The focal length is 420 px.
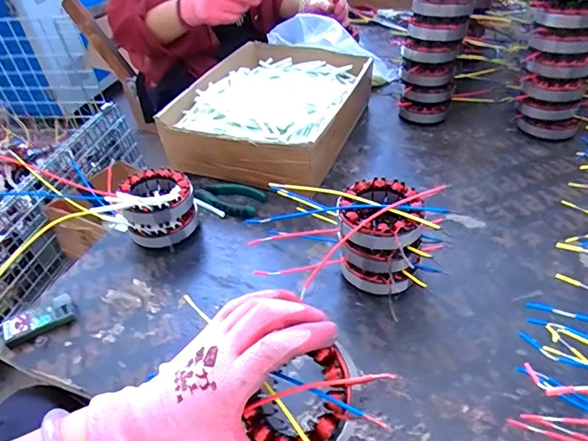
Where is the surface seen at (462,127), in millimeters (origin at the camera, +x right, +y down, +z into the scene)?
(283, -156, 715)

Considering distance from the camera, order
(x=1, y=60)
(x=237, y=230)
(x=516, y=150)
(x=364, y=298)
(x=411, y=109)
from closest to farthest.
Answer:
1. (x=364, y=298)
2. (x=237, y=230)
3. (x=516, y=150)
4. (x=411, y=109)
5. (x=1, y=60)

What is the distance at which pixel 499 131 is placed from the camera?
69.7 cm

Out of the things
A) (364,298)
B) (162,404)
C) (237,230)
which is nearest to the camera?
(162,404)

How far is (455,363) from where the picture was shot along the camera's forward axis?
0.40m

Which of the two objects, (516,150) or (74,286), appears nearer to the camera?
(74,286)

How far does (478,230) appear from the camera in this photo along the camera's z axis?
1.727ft

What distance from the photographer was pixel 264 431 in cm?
29.5

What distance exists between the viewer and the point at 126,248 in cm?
53.4

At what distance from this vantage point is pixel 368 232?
401mm

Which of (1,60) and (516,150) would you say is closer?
(516,150)

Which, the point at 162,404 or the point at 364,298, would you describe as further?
the point at 364,298

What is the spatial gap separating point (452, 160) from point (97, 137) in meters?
1.05

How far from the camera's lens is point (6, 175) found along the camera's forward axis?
1.17 meters

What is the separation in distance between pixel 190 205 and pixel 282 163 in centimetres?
13.0

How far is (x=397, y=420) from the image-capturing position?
361 millimetres

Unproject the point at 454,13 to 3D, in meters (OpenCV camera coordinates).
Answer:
(0.232, -0.299, 0.614)

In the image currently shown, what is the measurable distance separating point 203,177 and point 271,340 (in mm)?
394

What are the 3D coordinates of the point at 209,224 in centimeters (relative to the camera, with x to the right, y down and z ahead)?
(-11.2, 0.5, 56.2)

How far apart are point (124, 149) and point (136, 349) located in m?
1.07

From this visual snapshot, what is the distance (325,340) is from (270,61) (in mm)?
601

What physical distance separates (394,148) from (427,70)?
133mm

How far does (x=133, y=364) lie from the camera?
417 millimetres
